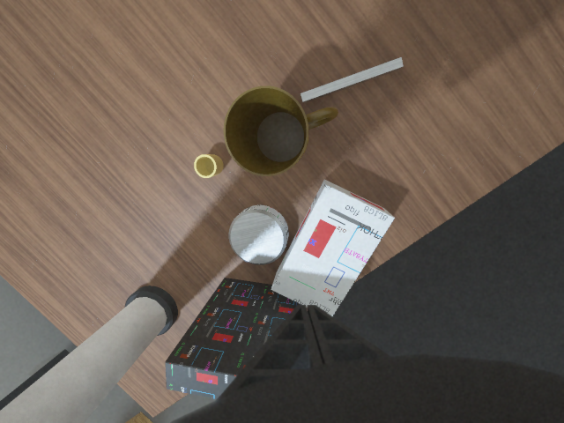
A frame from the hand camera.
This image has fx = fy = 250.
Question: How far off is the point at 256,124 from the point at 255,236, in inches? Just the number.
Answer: 6.0

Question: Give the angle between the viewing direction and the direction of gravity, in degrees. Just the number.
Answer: 16

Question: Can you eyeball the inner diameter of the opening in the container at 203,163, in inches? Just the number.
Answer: 1.0

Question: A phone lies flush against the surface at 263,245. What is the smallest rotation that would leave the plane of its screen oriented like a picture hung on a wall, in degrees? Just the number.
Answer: 90

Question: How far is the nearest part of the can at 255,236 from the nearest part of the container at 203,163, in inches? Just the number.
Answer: 2.5

